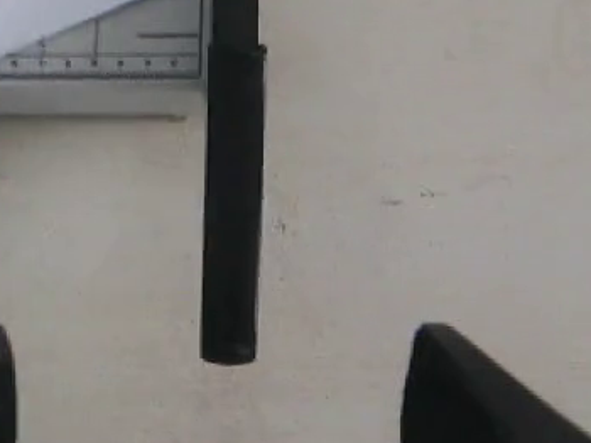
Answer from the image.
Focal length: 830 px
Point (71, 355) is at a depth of 0.31 m.
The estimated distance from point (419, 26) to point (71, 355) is 0.20 m.
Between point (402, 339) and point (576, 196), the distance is 0.09 m.
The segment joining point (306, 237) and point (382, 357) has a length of 0.05 m.
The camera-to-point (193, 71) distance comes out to 0.30 m.
